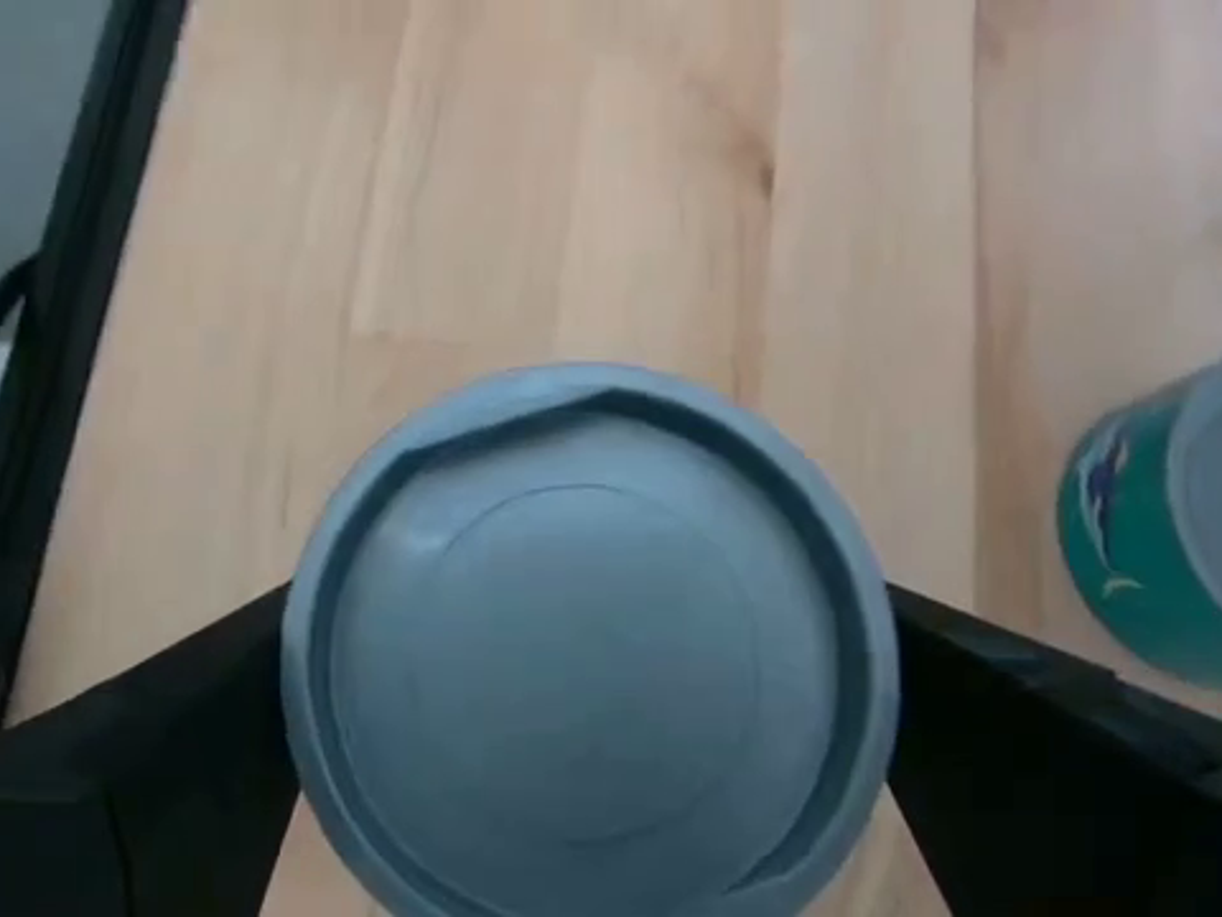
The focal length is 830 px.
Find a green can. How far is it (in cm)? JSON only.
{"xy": [1200, 482], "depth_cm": 14.6}
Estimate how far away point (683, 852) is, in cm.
8.2
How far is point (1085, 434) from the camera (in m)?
0.170
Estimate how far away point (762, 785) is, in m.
0.083
